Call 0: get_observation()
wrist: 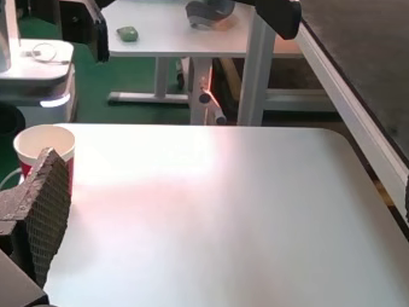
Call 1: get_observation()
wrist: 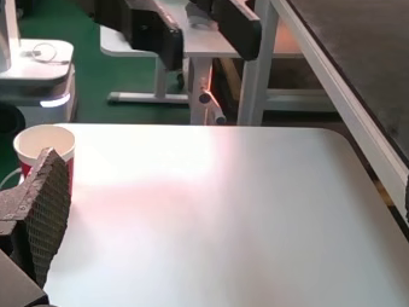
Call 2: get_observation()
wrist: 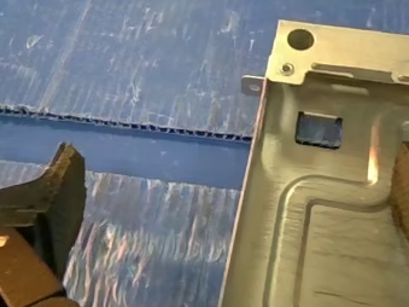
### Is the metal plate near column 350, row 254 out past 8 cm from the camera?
Yes

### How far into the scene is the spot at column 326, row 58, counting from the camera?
Close to 15.8 cm.

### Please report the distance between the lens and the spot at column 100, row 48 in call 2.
Around 19.7 cm.

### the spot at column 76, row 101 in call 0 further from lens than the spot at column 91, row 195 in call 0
Yes

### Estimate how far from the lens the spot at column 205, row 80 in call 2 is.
I'd estimate 18.7 cm.

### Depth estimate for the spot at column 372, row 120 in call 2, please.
It's roughly 16.5 cm from the lens.

